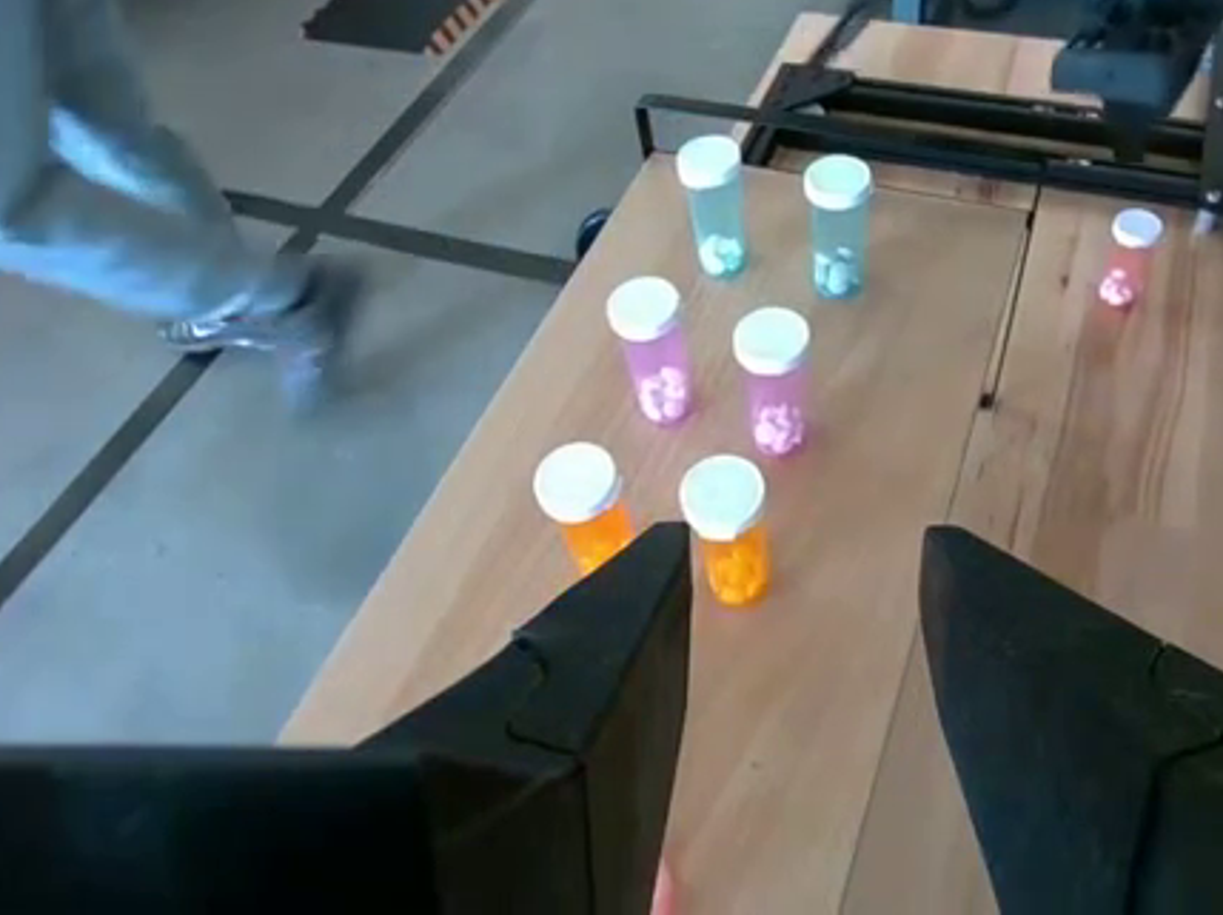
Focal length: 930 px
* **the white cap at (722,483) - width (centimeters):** 2.5
